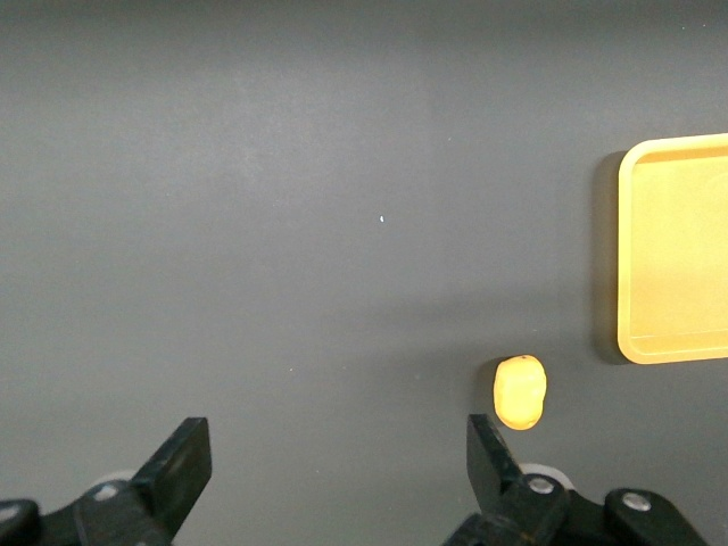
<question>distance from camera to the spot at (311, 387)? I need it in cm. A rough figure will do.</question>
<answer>56</answer>
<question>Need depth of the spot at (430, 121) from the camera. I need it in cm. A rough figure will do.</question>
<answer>51</answer>
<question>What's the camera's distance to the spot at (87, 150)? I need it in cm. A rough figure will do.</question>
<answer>52</answer>
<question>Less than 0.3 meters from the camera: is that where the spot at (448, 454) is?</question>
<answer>no</answer>
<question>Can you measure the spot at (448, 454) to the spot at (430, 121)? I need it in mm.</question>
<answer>420</answer>
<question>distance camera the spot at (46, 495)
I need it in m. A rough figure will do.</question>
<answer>0.58</answer>
